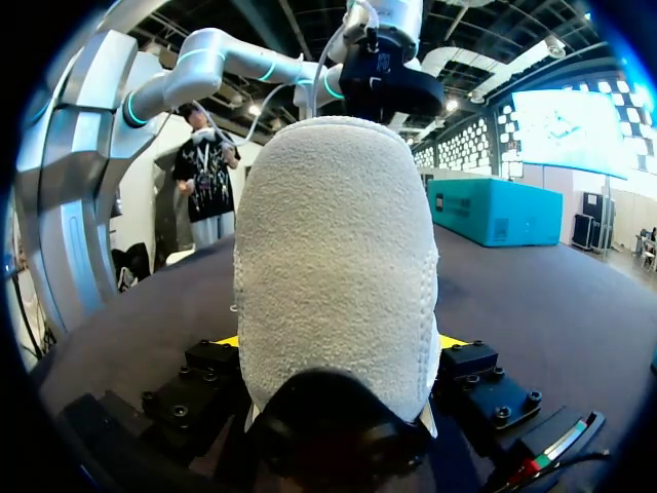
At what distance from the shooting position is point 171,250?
7.064 feet

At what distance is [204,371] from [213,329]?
118mm

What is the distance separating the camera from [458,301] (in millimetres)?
196

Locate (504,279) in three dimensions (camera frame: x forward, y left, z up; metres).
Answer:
(0.230, -0.217, -0.037)

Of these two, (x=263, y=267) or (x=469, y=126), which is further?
(x=469, y=126)

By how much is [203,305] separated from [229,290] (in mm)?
44

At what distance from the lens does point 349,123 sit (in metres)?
0.06

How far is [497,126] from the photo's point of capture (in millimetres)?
4032

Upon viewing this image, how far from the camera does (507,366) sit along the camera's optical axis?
0.10m

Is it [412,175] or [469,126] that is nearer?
[412,175]

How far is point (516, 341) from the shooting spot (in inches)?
4.78

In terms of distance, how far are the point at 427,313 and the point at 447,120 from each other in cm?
761.4

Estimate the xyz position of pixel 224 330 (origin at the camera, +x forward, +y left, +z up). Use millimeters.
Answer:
(160, 104, -68)

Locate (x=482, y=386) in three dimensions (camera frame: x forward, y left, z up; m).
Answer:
(0.052, -0.048, -0.046)

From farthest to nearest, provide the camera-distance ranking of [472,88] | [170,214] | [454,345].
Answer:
[472,88]
[170,214]
[454,345]

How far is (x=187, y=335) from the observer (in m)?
0.15

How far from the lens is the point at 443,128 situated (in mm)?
5593

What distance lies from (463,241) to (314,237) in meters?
0.46

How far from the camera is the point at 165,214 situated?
2.05 metres

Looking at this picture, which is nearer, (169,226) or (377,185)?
(377,185)

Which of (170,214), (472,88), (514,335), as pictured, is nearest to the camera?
(514,335)

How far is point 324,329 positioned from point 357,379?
1.6 cm

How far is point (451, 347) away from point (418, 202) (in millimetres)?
63
